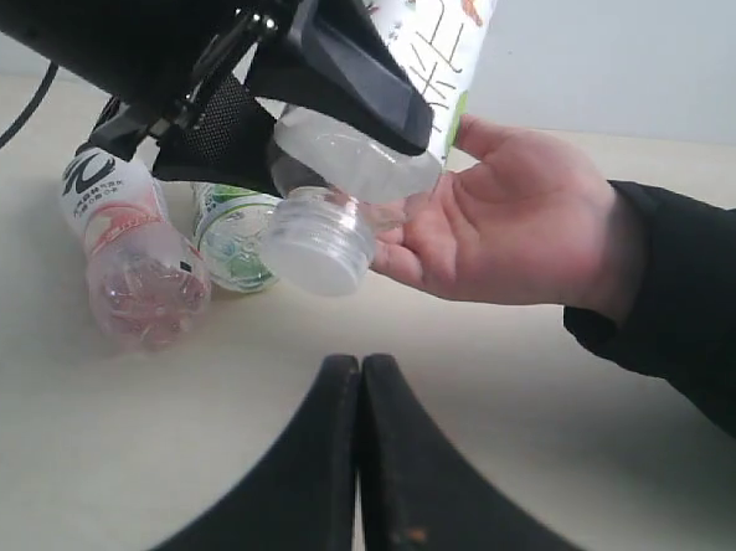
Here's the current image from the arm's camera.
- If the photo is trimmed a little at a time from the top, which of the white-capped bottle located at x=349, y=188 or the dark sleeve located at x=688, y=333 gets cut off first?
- The white-capped bottle.
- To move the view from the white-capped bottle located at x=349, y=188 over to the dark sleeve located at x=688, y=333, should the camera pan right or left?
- Right.
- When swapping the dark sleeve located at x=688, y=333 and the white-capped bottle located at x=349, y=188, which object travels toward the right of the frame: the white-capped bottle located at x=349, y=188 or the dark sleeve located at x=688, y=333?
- The white-capped bottle.
